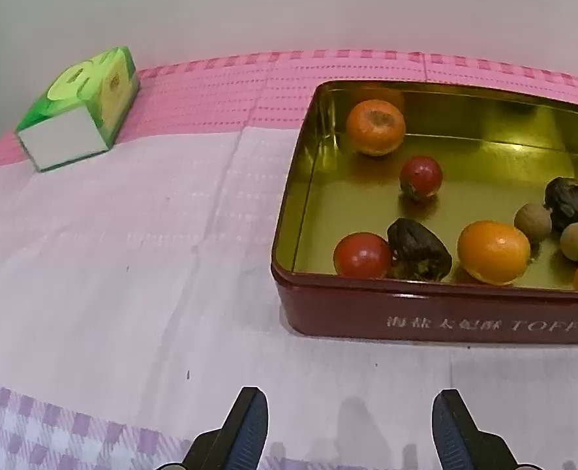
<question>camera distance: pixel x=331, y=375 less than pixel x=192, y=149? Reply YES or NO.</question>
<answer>YES</answer>
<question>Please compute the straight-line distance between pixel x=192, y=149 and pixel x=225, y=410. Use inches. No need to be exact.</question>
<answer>9</answer>
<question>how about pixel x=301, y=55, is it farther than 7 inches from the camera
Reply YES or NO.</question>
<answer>YES</answer>
